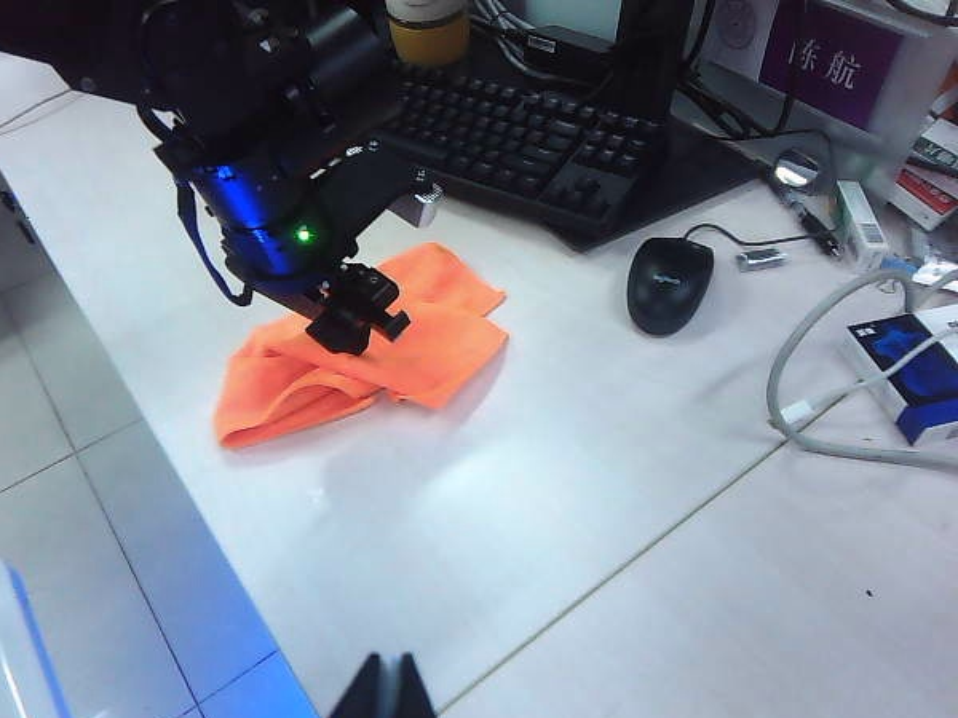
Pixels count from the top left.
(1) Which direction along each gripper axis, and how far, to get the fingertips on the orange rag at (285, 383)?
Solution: 12.2cm left, 19.3cm down, 37.9cm forward
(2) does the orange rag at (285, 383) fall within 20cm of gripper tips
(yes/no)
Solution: no
